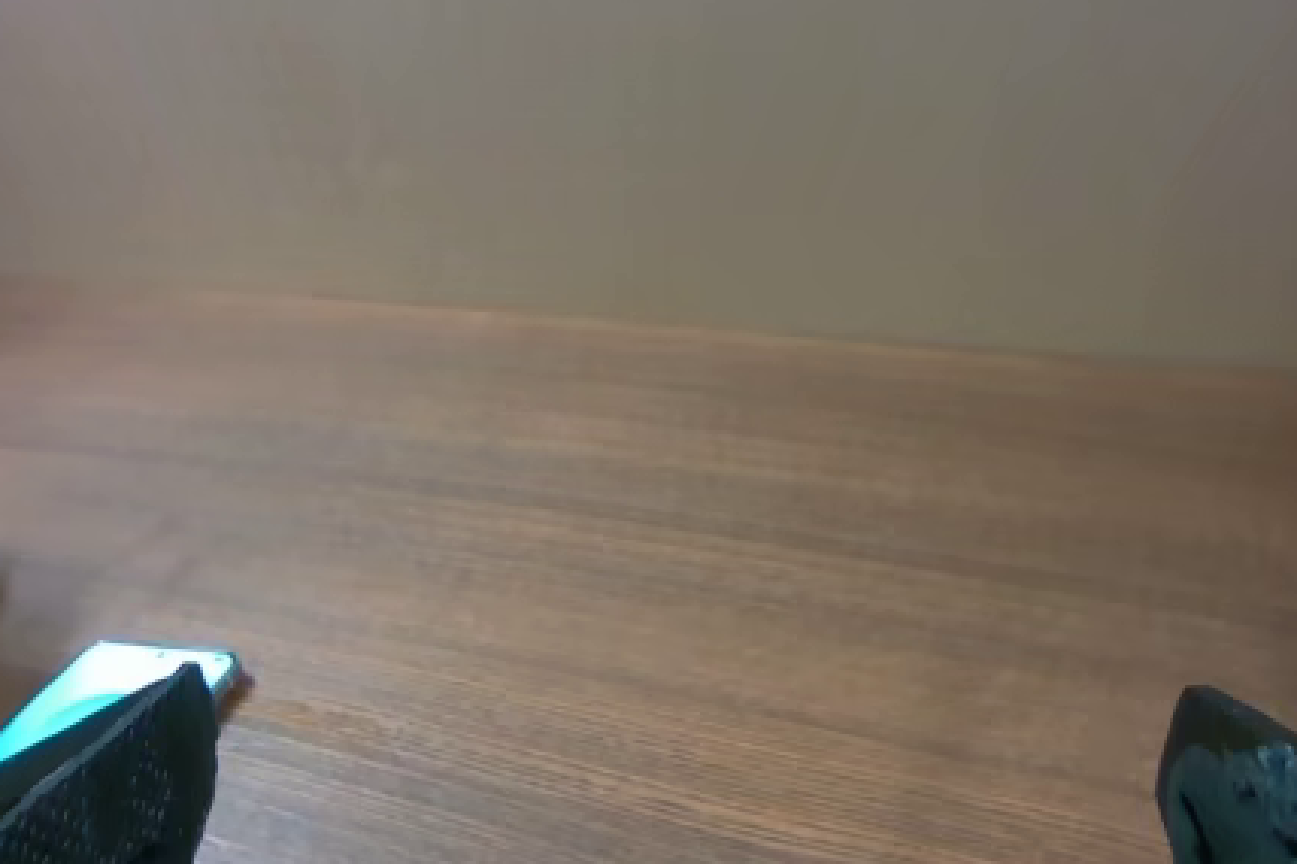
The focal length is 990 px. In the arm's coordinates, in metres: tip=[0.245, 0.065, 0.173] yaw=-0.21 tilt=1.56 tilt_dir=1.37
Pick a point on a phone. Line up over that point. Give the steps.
Phone: pixel (116, 665)
Going straight down, the gripper lands: below the picture
Error right in the picture ~ -0.229 m
Error up in the picture ~ 0.214 m
Picture right, in the arm's axes = (cos(yaw), sin(yaw)) = (cos(-0.21), sin(-0.21)) = (0.978, -0.208)
Picture up, in the arm's axes = (-sin(yaw), cos(yaw)) = (0.208, 0.978)
Move = error right * picture right + error up * picture up = -0.229 * (0.978, -0.208) + 0.214 * (0.208, 0.978) = (-0.179, 0.257) m
Goal = tip + move = (0.245, 0.065) + (-0.179, 0.257) = (0.066, 0.322) m
Distance to move = sqrt((-0.179)**2 + 0.257**2) = 0.313 m
Lined up to begin with (within 0.02 m)? 0.313 >= 0.02, so no
